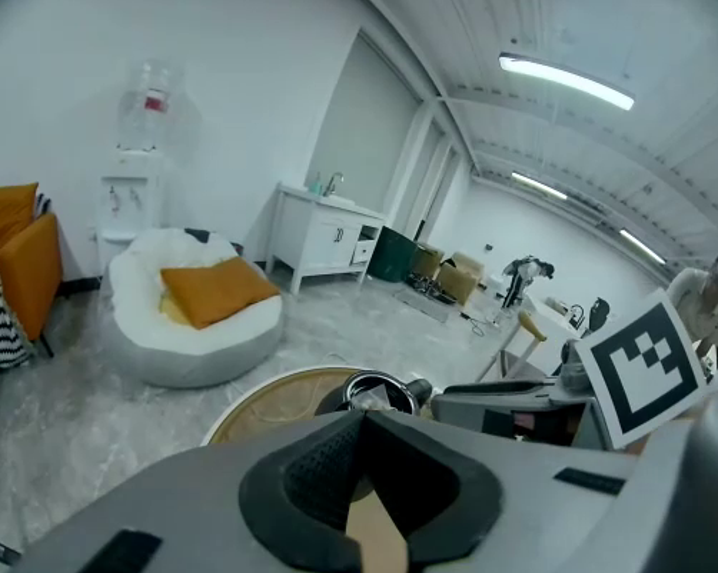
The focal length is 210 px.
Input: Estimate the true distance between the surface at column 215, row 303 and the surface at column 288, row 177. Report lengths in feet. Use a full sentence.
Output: The distance separating the surface at column 215, row 303 and the surface at column 288, row 177 is roughly 4 feet.
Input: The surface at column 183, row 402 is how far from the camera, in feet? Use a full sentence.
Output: From where the picture was taken, the surface at column 183, row 402 is about 2 feet away.
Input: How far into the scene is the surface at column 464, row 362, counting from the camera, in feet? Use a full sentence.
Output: Measured from the camera, the surface at column 464, row 362 is 5 feet away.
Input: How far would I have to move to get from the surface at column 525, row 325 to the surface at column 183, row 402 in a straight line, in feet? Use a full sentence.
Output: The surface at column 525, row 325 and the surface at column 183, row 402 are 5 feet apart.
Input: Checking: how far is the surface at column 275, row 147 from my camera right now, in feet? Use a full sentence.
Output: The depth at the surface at column 275, row 147 is 4 feet.
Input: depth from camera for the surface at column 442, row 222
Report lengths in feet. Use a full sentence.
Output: The estimated depth of the surface at column 442, row 222 from the camera is 13 feet.
